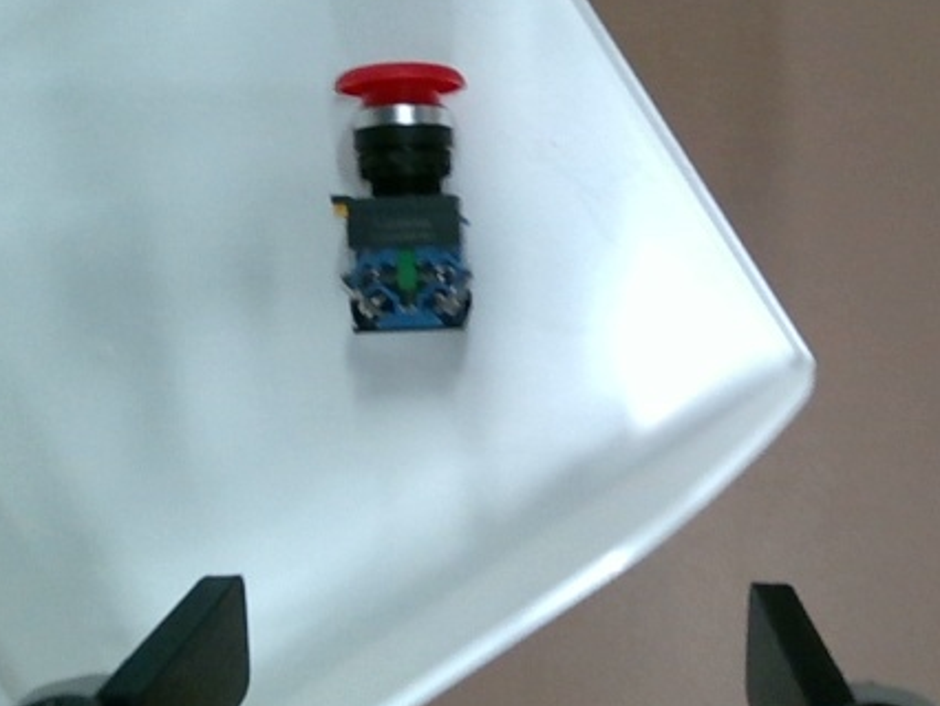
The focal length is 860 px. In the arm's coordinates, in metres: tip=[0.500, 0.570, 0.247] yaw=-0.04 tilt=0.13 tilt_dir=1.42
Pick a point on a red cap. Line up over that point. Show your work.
Red cap: pixel (391, 80)
Spot straight below the gripper: (520, 478)
Gap right in the image ≈ -0.037 m
Gap up in the image ≈ 0.126 m
Image right, in the arm's axes = (cos(yaw), sin(yaw)) = (cos(-0.04), sin(-0.04)) = (0.999, -0.040)
Image up, in the arm's axes = (-sin(yaw), cos(yaw)) = (0.040, 0.999)
Move = gap right × image right + gap up × image up = -0.037 × (0.999, -0.040) + 0.126 × (0.040, 0.999) = (-0.032, 0.127) m
Target = tip + move = (0.500, 0.570) + (-0.032, 0.127) = (0.468, 0.697) m
Length of the move = √((-0.032)² + 0.127²) = 0.131 m
Lined up to begin with (within 0.02 m)? 0.131 ≥ 0.02, so no
